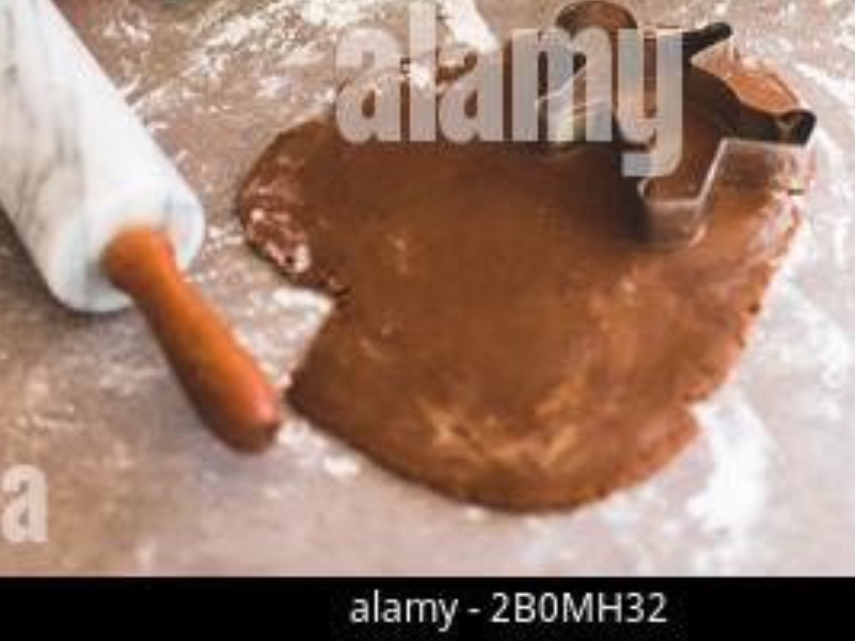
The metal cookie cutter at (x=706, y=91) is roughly 4.5 inches across.
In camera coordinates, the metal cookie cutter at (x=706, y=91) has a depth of 44.4 inches.
